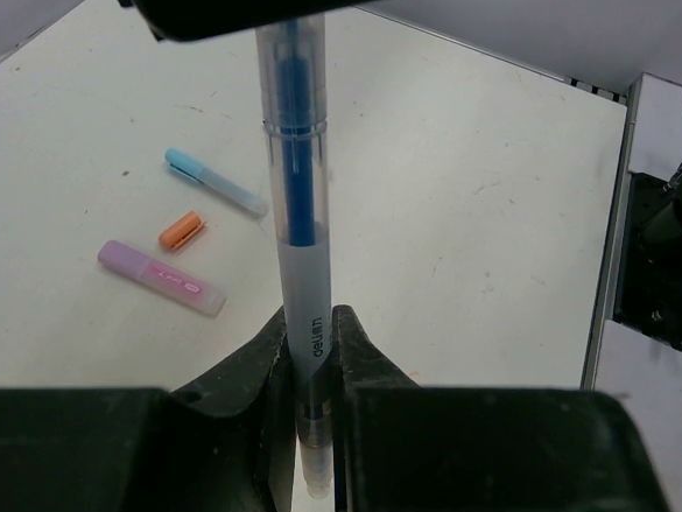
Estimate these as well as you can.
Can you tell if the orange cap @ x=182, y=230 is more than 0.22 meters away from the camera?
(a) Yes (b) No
(a) Yes
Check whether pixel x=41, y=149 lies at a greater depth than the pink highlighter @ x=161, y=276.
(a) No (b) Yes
(b) Yes
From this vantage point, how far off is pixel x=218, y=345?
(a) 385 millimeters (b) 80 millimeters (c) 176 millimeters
(a) 385 millimeters
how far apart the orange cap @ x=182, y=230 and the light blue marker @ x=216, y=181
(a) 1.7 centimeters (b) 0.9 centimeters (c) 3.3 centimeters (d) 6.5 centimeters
(d) 6.5 centimeters
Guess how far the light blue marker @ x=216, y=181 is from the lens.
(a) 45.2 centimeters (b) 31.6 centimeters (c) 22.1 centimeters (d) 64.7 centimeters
(a) 45.2 centimeters
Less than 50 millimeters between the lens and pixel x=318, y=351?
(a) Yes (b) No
(b) No
